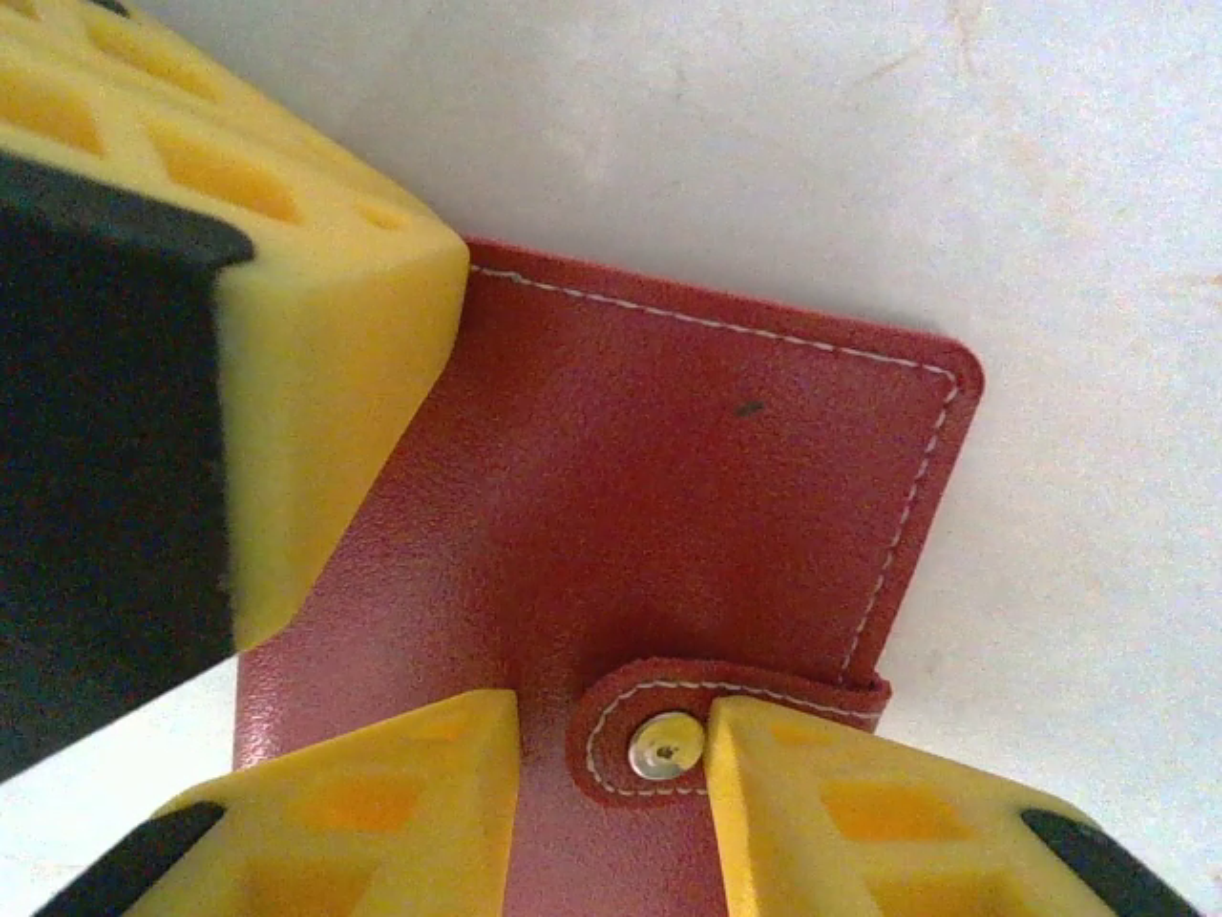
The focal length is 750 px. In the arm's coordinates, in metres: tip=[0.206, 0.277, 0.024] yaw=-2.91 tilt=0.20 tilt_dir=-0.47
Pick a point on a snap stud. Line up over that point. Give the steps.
Snap stud: pixel (663, 749)
Spot straight below the gripper: (618, 726)
Offset right in the image ≈ 0.006 m
Offset up in the image ≈ -0.001 m
Image right, in the arm's axes = (cos(yaw), sin(yaw)) = (cos(-2.91), sin(-2.91)) = (-0.973, -0.230)
Image up, in the arm's axes = (-sin(yaw), cos(yaw)) = (0.230, -0.973)
Move = offset right * image right + offset up * image up = 0.006 * (-0.973, -0.230) + (-0.001) * (0.230, -0.973) = (-0.006, 0.000) m
Goal = tip + move = (0.206, 0.277) + (-0.006, 0.000) = (0.200, 0.277) m
Distance to move = sqrt((-0.006)^2 + 0.000^2) = 0.006 m
Lined up before moving (within 0.02 m)? 0.006 < 0.02, so yes
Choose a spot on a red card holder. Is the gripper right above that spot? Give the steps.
Red card holder: pixel (669, 497)
Spot straight below the gripper: (618, 726)
Offset right in the image ≈ 0.005 m
Offset up in the image ≈ 0.031 m
Image right, in the arm's axes = (cos(yaw), sin(yaw)) = (cos(-2.91), sin(-2.91)) = (-0.973, -0.230)
Image up, in the arm's axes = (-sin(yaw), cos(yaw)) = (0.230, -0.973)
Move = offset right * image right + offset up * image up = 0.005 * (-0.973, -0.230) + 0.031 * (0.230, -0.973) = (0.002, -0.031) m
Goal = tip + move = (0.206, 0.277) + (0.002, -0.031) = (0.208, 0.246) m
Distance to move = sqrt(0.002^2 + (-0.031)^2) = 0.031 m
Lined up (within 0.02 m)? 0.031 >= 0.02, so no
